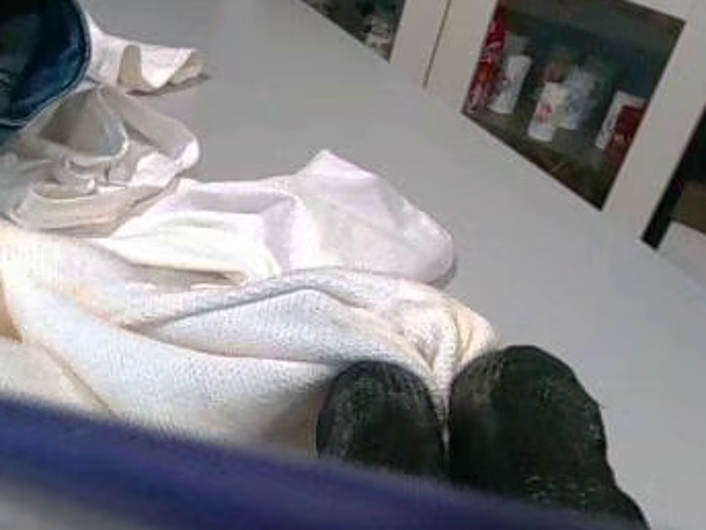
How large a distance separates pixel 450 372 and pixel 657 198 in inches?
42.88

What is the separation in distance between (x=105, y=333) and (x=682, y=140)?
1077 millimetres

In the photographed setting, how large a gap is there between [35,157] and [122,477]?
1.240ft

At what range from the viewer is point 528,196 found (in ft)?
2.140

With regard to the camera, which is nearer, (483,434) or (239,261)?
(483,434)

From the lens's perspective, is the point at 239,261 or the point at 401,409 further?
the point at 239,261

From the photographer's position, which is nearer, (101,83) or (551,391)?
(551,391)

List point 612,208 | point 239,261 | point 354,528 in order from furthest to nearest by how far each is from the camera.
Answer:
point 612,208
point 239,261
point 354,528

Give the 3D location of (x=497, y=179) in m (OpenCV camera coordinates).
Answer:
(0.117, -0.068, 0.668)

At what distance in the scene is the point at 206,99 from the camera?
0.653 meters

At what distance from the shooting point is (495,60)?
119.9cm

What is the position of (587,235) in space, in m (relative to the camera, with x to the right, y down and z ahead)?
(0.175, -0.022, 0.612)

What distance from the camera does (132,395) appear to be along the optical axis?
100 mm

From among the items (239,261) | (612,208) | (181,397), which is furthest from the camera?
(612,208)

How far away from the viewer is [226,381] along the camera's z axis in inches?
3.77

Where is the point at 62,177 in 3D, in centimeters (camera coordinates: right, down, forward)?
(-14.9, -4.4, 43.0)

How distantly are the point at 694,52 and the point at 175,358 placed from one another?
1062 millimetres

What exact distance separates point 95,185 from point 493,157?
0.387 m

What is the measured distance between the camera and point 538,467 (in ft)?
0.255

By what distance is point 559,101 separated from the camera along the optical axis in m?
1.192

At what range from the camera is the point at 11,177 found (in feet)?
1.354

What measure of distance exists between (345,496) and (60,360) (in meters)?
0.048

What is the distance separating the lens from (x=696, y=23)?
3.320 ft
